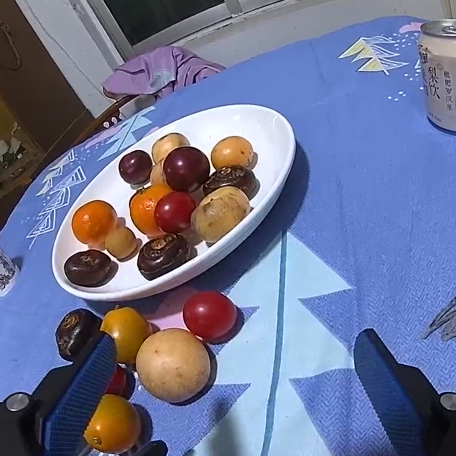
Give your best guess for how wide the red tomato at (208,313) is. Use centimetres.

around 3.1 centimeters

Find the depth of the red tomato at (208,313). Use centimetres.

around 18.9 centimeters

farther from camera: the white plate or the orange fruit at (113,429)?

the white plate

